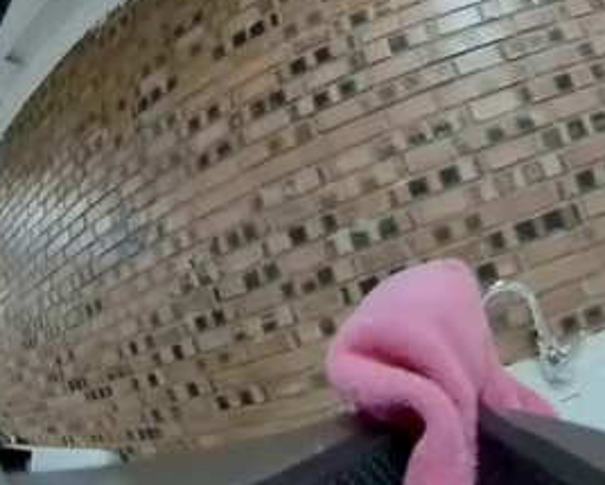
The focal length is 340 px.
**Question:** Distance of the point at (152,179) from the lens, in meters?
**Answer:** 1.132 m

**Question:** Which sits in front relative to the camera, the point at (493,242) or the point at (215,80)?
**Answer:** the point at (493,242)

**Question:** What's the camera's distance to the point at (360,199), in meters?
**Answer:** 0.811 m

